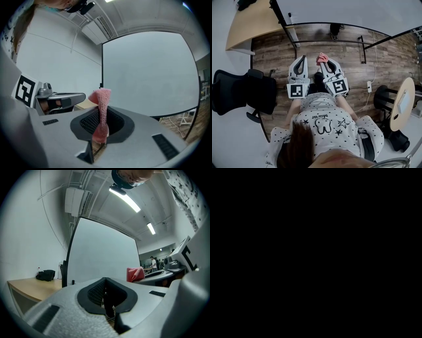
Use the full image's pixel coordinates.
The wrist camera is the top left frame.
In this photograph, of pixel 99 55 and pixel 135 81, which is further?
pixel 99 55

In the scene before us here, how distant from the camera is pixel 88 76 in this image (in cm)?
162.3

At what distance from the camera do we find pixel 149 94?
32.8 centimetres

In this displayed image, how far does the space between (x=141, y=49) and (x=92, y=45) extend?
2.072 meters

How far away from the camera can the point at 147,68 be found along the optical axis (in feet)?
1.135

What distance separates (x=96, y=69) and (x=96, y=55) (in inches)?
25.56

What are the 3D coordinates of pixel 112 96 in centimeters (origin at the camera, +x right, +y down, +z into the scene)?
(7.6, 13.3, 50.4)

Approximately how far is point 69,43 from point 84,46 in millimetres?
528

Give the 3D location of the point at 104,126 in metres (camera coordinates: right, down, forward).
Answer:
(-0.001, 0.090, 0.085)

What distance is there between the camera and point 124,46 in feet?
1.505

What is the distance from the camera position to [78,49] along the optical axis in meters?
1.262

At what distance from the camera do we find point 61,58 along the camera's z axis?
89.7 centimetres

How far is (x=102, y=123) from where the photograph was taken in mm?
85

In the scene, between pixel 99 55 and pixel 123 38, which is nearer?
pixel 123 38

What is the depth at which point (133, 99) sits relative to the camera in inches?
15.55

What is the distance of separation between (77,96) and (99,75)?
208.2cm

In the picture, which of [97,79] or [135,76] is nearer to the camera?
[135,76]
